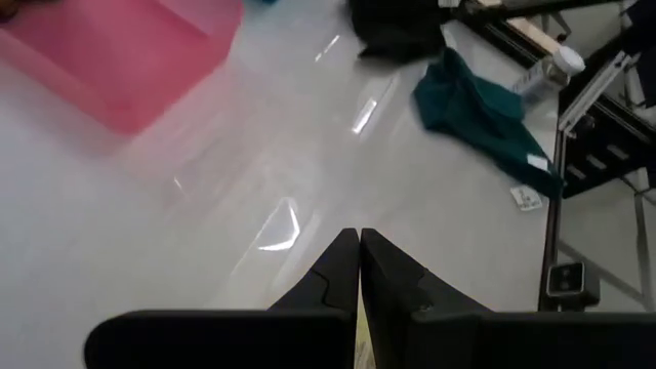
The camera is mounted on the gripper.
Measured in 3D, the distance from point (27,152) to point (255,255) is 21.3 centimeters.
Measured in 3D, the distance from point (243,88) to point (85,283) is 24.9 centimeters.
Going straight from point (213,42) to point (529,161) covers 45.1 centimeters.
